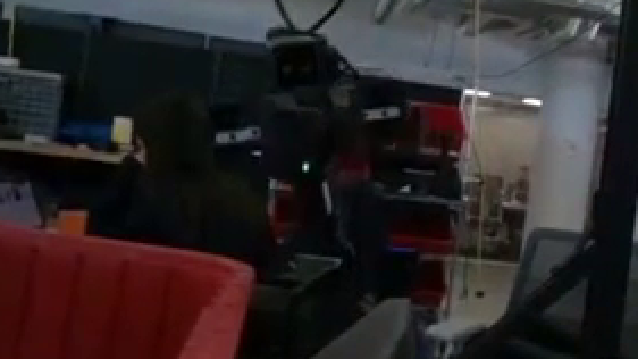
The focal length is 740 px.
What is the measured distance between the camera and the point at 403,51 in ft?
18.524

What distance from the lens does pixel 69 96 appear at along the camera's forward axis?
5.324 m

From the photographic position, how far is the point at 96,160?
196.18 inches

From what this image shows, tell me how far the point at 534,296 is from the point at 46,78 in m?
4.959

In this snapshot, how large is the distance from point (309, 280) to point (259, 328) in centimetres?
7.2

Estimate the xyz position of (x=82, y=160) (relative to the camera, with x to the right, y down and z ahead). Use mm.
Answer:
(-1442, -114, 5015)

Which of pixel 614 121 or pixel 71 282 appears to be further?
pixel 614 121

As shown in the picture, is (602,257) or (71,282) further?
(602,257)

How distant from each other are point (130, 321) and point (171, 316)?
29 millimetres

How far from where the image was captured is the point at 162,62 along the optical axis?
5493 millimetres

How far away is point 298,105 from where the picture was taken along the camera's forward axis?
650 mm

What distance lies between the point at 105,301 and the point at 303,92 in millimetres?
227

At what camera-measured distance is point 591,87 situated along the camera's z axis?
541.9 centimetres

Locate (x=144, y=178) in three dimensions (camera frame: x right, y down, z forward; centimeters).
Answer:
(-46.1, 0.0, 214.1)

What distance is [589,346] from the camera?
2.554ft

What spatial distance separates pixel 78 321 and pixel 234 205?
148.7 cm

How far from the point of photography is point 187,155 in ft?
6.939

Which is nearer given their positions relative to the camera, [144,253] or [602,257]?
[144,253]

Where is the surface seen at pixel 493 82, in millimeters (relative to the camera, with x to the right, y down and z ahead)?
(1343, -746, 5561)

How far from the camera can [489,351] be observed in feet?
2.566

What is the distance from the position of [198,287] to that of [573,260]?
1.341ft
